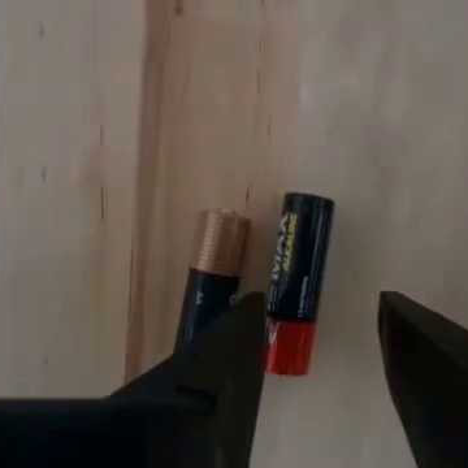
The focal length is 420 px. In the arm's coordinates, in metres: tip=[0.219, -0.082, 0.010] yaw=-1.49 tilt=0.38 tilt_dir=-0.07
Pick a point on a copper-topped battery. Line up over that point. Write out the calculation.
Copper-topped battery: at (196, 312)
Where the gripper would land: (315, 308)
Offset right in the image ≈ -0.032 m
Offset up in the image ≈ -0.001 m
Image right, in the arm's axes = (cos(yaw), sin(yaw)) = (cos(-1.49), sin(-1.49)) = (0.081, -0.997)
Image up, in the arm's axes = (-sin(yaw), cos(yaw)) = (0.997, 0.081)
Move = offset right · image right + offset up · image up = -0.032 · (0.081, -0.997) + (-0.001) · (0.997, 0.081) = (-0.004, 0.032) m
Goal = tip + move = (0.219, -0.082) + (-0.004, 0.032) = (0.215, -0.050) m
Length of the move = √((-0.004)² + 0.032²) = 0.032 m
Lined up before moving (within 0.02 m)? 0.032 ≥ 0.02, so no
